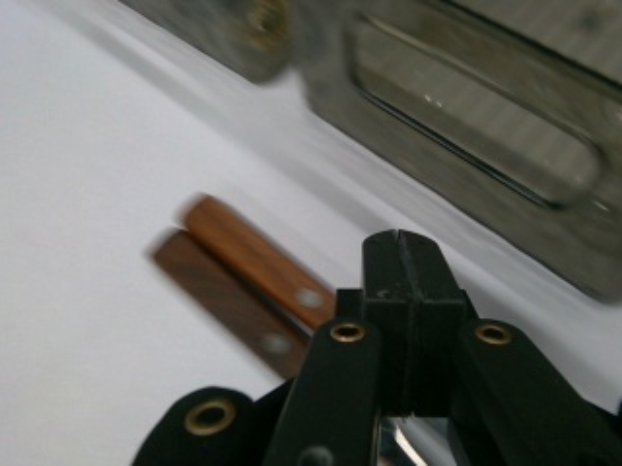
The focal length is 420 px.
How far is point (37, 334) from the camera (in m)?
0.150
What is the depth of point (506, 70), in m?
0.097
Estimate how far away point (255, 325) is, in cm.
13.6
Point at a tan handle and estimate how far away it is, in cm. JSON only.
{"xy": [226, 235], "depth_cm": 14.9}
